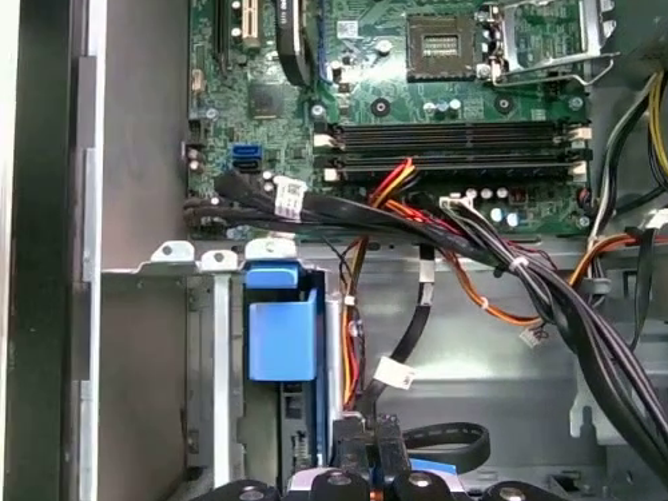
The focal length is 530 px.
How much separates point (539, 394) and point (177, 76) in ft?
0.95

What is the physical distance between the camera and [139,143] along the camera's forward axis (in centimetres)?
26.0

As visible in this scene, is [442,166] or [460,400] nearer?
[442,166]

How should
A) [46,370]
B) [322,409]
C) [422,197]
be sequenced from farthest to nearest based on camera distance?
[422,197] → [322,409] → [46,370]

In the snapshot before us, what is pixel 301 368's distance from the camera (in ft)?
0.58

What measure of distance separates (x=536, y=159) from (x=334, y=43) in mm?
141

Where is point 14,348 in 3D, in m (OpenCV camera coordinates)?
(-0.100, 0.031, 0.166)

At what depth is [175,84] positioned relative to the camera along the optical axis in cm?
30.9

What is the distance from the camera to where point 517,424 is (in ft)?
1.07

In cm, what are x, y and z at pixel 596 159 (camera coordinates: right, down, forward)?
(15.9, -5.5, 31.8)

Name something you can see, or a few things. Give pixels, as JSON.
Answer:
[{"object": "black disk wire", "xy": [408, 334]}]

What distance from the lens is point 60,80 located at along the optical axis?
0.560 ft

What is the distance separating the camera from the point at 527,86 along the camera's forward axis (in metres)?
0.32

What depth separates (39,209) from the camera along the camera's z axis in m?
0.17

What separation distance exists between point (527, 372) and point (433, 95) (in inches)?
7.04

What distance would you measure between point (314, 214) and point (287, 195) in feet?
0.05

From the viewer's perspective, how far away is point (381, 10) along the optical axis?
12.79 inches
